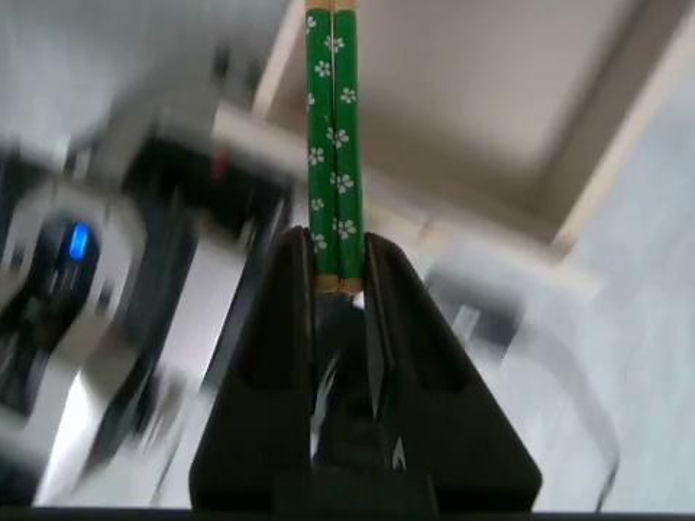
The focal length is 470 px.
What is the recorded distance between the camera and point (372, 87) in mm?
599

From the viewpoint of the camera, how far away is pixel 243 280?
434 mm

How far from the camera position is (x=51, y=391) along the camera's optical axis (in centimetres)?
43.9

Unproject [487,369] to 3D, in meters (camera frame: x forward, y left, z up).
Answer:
(1.084, -0.305, -0.241)

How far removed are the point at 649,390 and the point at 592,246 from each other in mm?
344

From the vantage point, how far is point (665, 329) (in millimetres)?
1031

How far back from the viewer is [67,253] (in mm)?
466

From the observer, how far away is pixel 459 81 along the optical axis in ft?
1.952

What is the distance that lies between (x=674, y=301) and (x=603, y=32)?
661mm

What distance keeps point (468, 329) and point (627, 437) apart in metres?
0.430

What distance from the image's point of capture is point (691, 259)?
3.242ft

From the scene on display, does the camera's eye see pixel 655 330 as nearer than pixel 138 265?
No

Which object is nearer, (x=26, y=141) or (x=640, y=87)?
(x=640, y=87)

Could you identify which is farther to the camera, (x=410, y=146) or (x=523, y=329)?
(x=523, y=329)

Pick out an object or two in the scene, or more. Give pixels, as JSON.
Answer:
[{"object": "green-ended chopsticks", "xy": [332, 130]}]

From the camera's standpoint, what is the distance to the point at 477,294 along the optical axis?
40.61 inches

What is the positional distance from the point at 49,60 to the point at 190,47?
12.92 inches

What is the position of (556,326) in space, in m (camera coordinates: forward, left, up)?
(1.046, -0.436, -0.139)
